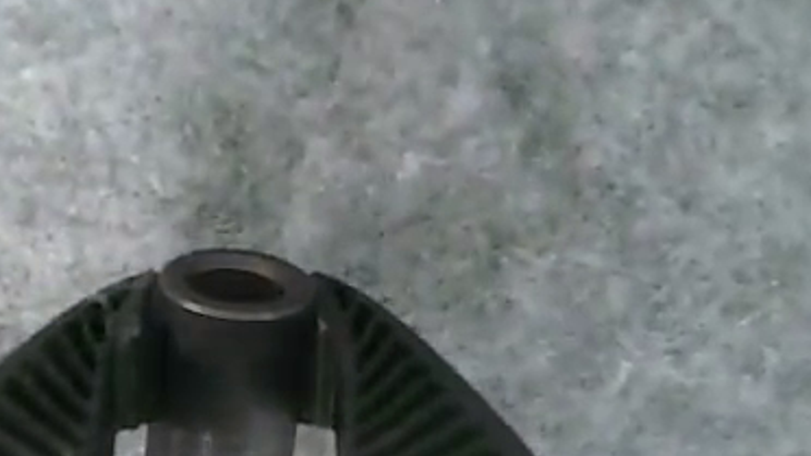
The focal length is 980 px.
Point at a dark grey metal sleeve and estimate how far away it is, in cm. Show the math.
Location: (232, 310)
Opposite edges: (159, 409), (298, 413)
Size in the image = sqrt((298 - 159)^2 + (413 - 409)^2) = 139 px
Physical size ≈ 1.6 cm
Depth = focal length * physical size / size in the image = 980 * 1.6 / 139 = 11.3 cm
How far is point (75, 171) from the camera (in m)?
0.133
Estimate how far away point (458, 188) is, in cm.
13.4
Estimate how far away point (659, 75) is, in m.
0.130
